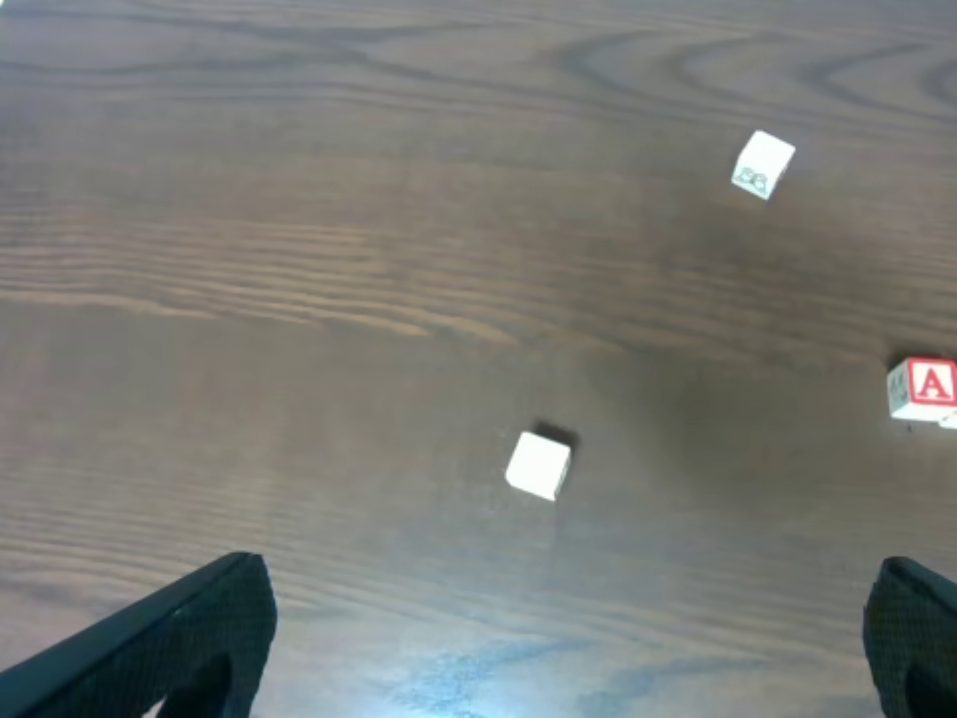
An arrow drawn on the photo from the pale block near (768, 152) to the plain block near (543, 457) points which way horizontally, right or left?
left
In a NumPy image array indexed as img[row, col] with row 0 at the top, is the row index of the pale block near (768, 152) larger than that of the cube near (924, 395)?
no
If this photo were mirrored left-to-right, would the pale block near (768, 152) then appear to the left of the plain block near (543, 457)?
yes
